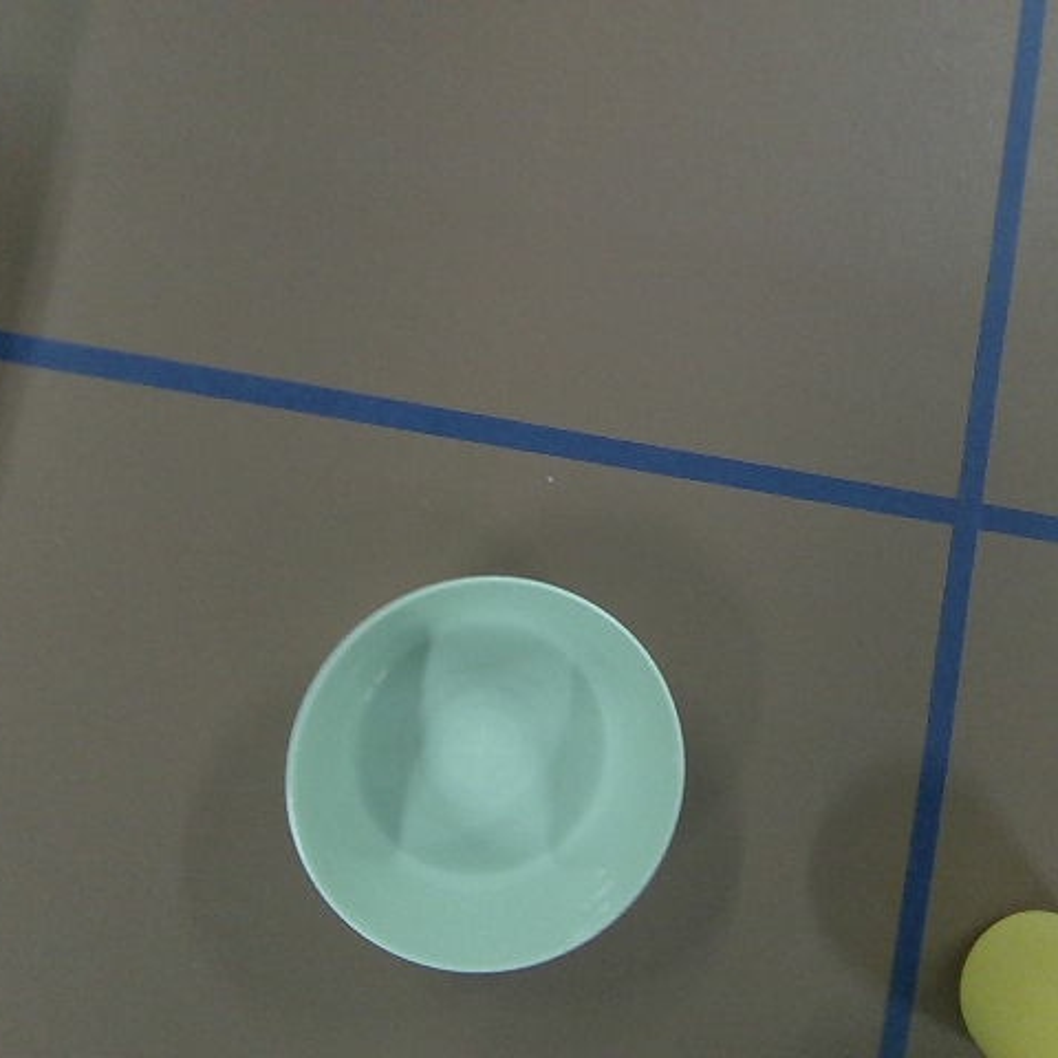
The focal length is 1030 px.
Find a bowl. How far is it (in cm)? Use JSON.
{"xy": [486, 750], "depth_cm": 35.0}
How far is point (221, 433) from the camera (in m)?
0.34
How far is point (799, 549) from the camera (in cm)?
37.1
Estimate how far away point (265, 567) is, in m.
0.34
